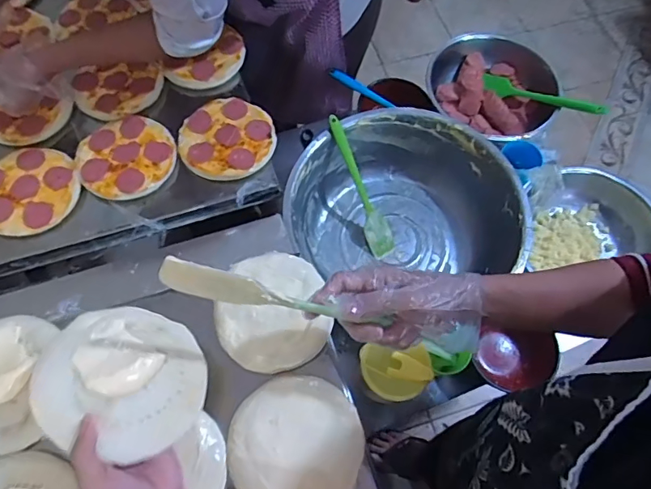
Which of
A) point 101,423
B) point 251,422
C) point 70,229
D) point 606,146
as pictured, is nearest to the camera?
point 101,423

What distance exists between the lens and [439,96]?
3.237 feet

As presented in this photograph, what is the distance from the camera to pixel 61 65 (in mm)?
682

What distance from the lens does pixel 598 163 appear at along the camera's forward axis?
1670 millimetres

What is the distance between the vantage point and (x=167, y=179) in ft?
2.383

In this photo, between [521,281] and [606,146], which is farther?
[606,146]

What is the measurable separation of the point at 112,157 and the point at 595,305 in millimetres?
688

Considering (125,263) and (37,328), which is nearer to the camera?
(37,328)

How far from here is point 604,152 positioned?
168.1cm

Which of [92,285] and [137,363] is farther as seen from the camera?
[92,285]

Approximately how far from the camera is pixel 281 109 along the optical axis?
1.116m

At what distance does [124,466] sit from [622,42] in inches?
86.11

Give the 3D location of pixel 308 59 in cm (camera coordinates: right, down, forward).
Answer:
(-3.3, -36.4, 93.0)

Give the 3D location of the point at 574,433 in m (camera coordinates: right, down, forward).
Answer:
(0.170, 0.129, 0.323)

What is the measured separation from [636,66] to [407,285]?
75.20 inches

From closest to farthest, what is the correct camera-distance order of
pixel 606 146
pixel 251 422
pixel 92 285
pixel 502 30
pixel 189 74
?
pixel 251 422 → pixel 92 285 → pixel 189 74 → pixel 606 146 → pixel 502 30

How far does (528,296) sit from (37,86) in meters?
0.703

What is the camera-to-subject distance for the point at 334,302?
1.394 ft

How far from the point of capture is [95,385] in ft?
1.423

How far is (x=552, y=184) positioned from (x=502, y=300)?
1.389 feet

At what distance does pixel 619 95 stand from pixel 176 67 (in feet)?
5.578

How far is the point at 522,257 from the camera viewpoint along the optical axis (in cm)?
75.1

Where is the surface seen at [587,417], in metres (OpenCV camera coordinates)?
(0.175, 0.115, 0.316)
